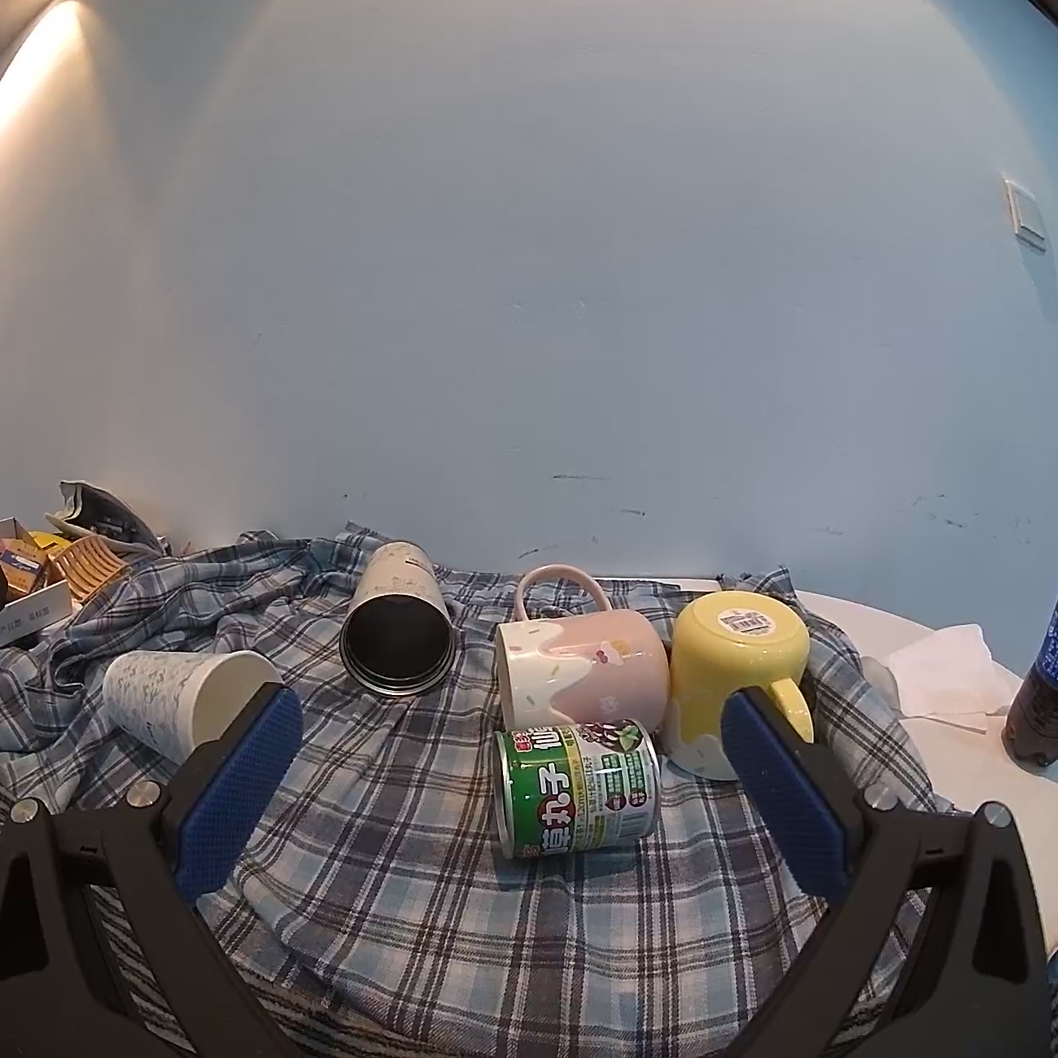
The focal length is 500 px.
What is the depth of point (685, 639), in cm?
26.3
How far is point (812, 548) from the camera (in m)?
0.51
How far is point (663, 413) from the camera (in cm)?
48.9
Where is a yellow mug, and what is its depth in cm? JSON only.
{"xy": [733, 640], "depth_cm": 24.3}
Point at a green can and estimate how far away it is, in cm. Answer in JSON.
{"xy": [570, 788], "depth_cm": 19.7}
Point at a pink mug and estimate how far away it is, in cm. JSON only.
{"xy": [583, 666], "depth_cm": 26.3}
